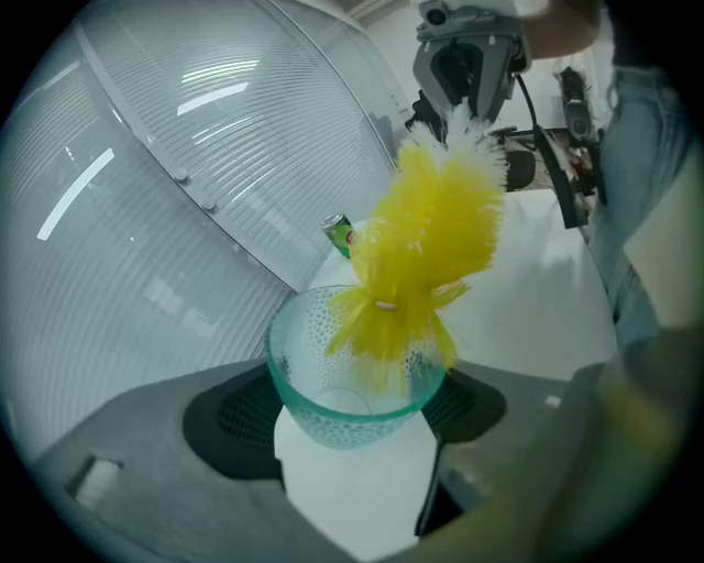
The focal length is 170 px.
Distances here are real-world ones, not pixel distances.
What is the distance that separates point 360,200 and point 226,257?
0.65 metres

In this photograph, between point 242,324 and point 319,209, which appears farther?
point 319,209

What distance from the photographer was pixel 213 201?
0.963 ft

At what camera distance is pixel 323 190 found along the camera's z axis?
1.974 feet

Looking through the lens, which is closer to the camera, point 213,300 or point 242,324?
point 213,300

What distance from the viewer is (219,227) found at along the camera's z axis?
1.050ft

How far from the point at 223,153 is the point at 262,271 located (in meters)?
0.35

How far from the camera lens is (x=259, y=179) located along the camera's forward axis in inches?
15.88

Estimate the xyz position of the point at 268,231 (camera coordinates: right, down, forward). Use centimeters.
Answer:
(-24.2, -13.3, 44.1)

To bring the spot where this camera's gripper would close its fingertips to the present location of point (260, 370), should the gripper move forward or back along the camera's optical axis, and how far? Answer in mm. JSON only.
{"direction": "back", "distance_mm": 52}

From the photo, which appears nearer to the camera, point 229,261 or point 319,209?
point 229,261

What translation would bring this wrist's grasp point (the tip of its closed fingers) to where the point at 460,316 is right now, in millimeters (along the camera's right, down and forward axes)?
(148, 3, 101)

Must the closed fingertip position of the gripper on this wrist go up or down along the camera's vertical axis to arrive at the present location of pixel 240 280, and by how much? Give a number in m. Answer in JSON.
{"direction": "up", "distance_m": 0.044}

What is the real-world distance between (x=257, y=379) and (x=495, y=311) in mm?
266

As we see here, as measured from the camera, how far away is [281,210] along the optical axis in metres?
0.47

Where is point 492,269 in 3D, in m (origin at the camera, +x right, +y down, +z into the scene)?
(0.222, -0.011, 0.216)

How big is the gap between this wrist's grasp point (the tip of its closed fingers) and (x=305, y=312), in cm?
5.3

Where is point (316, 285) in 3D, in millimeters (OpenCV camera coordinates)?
(-104, 23, 466)

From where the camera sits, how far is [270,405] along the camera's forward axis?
0.197ft

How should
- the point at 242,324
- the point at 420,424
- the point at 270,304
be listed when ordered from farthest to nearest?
1. the point at 270,304
2. the point at 242,324
3. the point at 420,424

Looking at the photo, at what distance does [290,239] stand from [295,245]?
1.01 inches

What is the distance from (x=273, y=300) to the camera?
45.0 centimetres

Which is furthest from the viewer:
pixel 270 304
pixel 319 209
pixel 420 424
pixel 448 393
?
pixel 319 209

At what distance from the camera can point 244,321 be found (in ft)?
1.26

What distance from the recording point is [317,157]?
1.854 ft

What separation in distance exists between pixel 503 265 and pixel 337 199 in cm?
62.5

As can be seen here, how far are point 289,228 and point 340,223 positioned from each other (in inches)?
8.26
